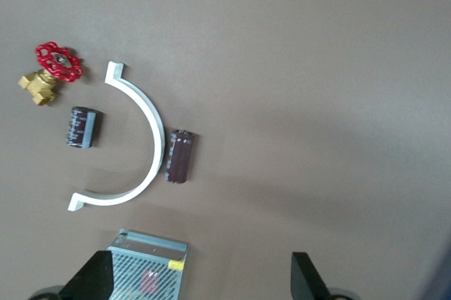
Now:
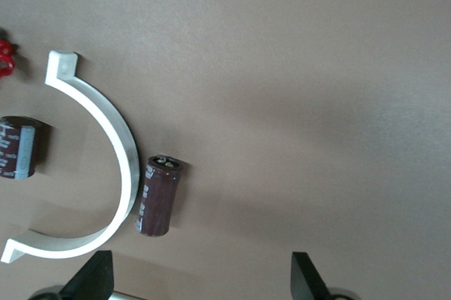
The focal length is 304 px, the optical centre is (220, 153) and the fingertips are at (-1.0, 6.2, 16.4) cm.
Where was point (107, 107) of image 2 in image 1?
[143, 98]
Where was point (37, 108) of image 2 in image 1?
[94, 101]
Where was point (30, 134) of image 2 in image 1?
[92, 117]
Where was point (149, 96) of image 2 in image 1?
[171, 89]
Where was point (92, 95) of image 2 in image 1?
[134, 89]
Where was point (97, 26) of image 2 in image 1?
[136, 45]
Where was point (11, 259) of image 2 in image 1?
[75, 208]
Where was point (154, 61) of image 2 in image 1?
[174, 66]
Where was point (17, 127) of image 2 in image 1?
[85, 112]
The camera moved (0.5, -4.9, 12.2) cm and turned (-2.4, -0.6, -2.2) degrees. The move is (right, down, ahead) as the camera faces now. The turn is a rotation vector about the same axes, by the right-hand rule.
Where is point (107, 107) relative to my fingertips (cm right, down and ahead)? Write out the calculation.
Match in image 1: (143, 98)
Lens distortion: small
Without the rotation = (143, 98) rotated by (2.4, 0.6, 2.2) degrees = (148, 82)
Parallax in x = 148 − 107 = 41 px
Pixels from centre = 148 − 220 = -72 px
Depth = (focal length × move right − pixels from centre × move ahead) / parallax = (304 × 0.5 − (-72) × 12.2) / 41 = (152 − (-878.4)) / 41 = 1030.4 / 41 = 25.1 cm
Right of the camera ≈ -9.5 cm
Down from the camera ≈ -3.8 cm
Offset = (right, down, depth) − fingertips = (-9.5, -3.8, 25.1) − (-1.0, 6.2, 16.4) = (-8.5, -10.0, 8.7) cm
Between the fingers? no
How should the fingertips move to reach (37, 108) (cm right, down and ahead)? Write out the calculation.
Match in image 1: (94, 101)
Lens distortion: small
Without the rotation = (94, 101) rotated by (2.4, 0.6, 2.2) degrees = (99, 83)
Parallax in x = 99 − 37 = 62 px
Pixels from centre = 99 − 220 = -121 px
Depth = (focal length × move right − pixels from centre × move ahead) / parallax = (304 × 0.5 − (-121) × 12.2) / 62 = (152 − (-1476.2)) / 62 = 1628.2 / 62 = 26.3 cm
Right of the camera ≈ -16.1 cm
Down from the camera ≈ -4.0 cm
Offset = (right, down, depth) − fingertips = (-16.1, -4.0, 26.3) − (-1.0, 6.2, 16.4) = (-15.1, -10.2, 9.9) cm
Between the fingers? no
